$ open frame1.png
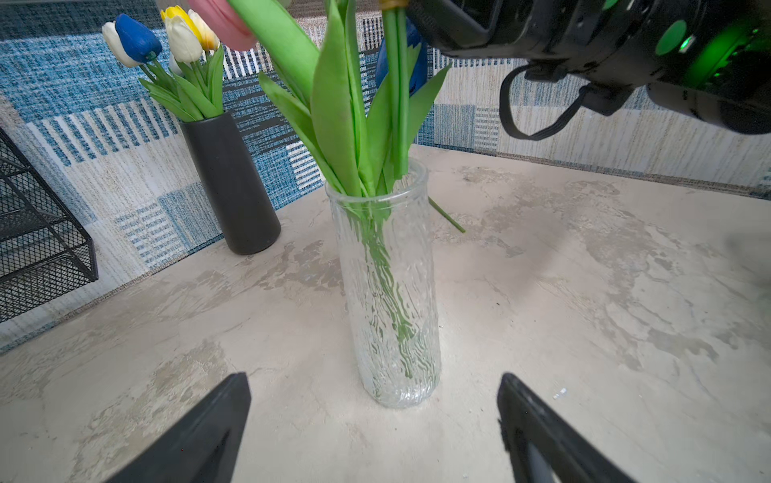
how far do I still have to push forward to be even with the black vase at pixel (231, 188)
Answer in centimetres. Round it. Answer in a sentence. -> The approach depth from the fingertips to the black vase at pixel (231, 188) is about 35 centimeters.
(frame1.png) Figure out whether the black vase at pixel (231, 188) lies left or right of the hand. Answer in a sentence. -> To grasp the black vase at pixel (231, 188), the jaws have to slide left.
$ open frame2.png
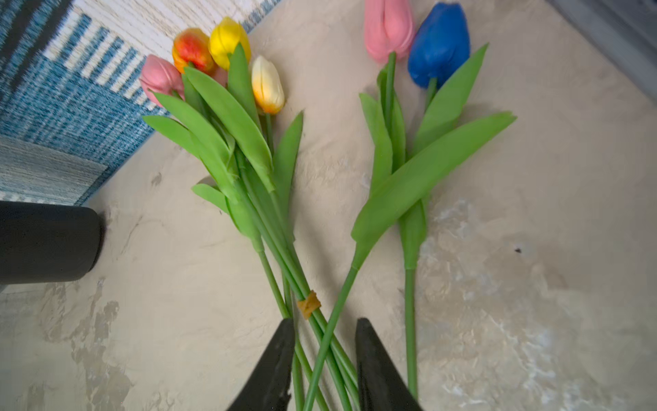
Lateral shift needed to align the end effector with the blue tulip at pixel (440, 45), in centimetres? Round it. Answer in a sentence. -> To be in line with the blue tulip at pixel (440, 45), the fingertips should slide 6 centimeters right.
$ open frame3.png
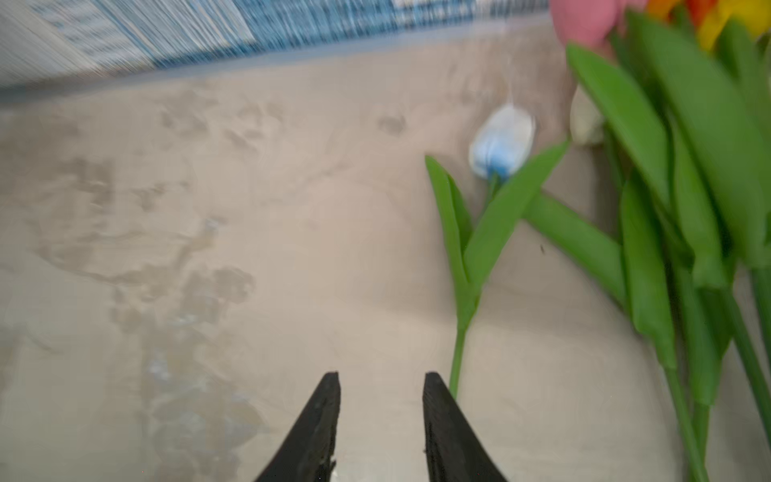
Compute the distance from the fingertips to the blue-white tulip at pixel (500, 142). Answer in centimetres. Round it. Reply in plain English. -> Distance from the fingertips to the blue-white tulip at pixel (500, 142): 14 centimeters.
